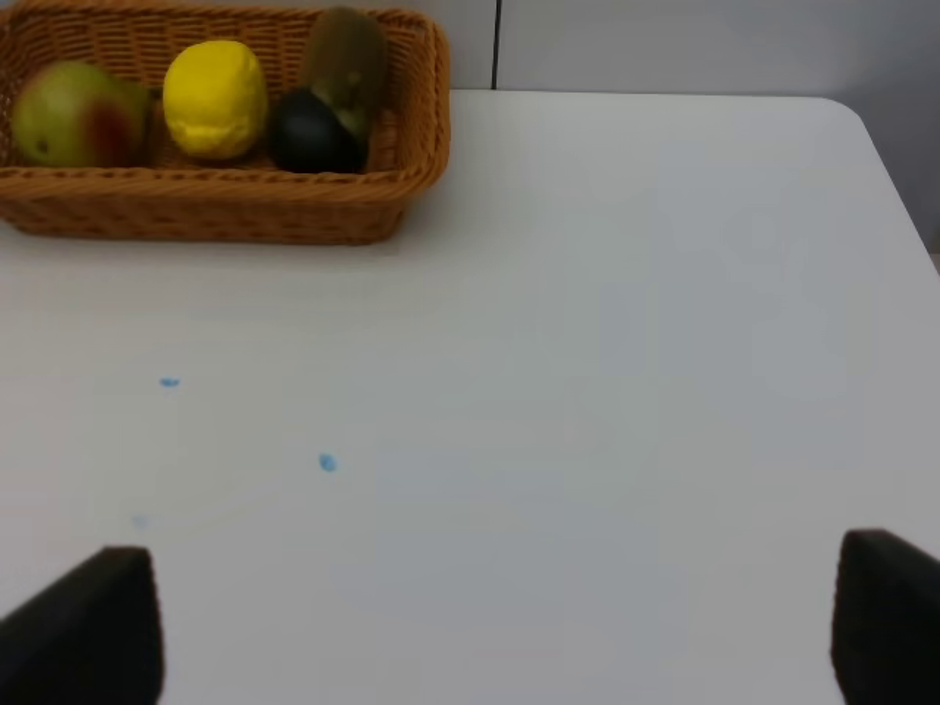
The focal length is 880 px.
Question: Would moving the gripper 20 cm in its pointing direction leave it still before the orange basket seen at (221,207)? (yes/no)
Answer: Yes

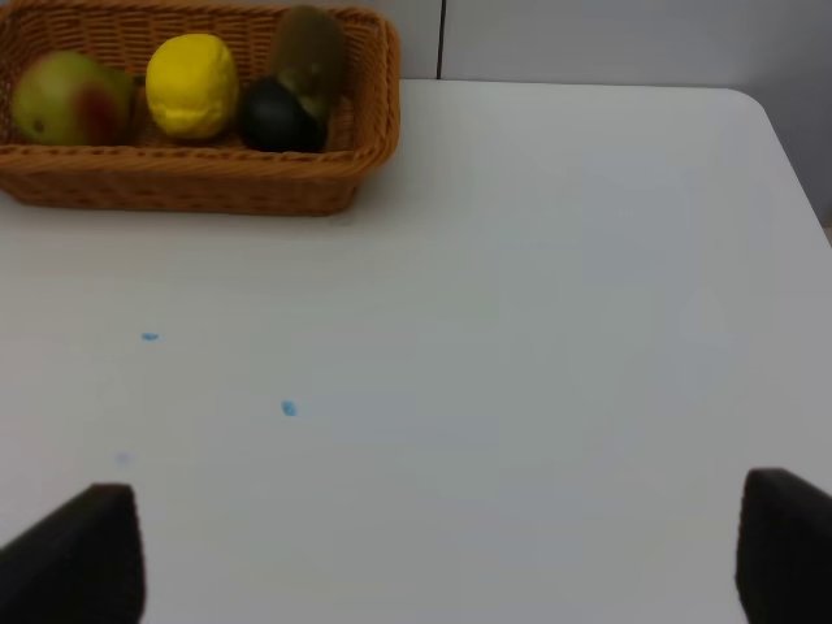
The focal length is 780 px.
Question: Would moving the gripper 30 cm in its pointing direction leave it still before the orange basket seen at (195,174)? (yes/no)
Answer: Yes

